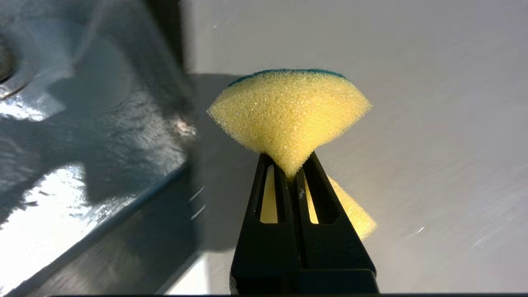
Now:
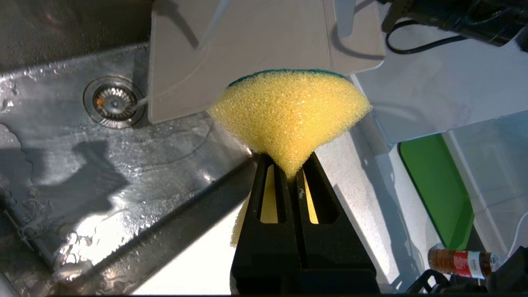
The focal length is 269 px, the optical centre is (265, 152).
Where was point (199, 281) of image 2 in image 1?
out of view
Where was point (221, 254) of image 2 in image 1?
out of view
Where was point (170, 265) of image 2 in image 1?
out of view
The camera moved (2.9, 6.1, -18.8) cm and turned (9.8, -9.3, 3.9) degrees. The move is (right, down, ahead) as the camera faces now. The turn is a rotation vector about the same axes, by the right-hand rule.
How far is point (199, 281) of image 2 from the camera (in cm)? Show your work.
In image 1: out of view, so can't triangulate
Depth ~ 31.7 cm
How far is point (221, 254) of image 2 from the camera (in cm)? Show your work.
In image 1: out of view, so can't triangulate
Depth ~ 33.9 cm
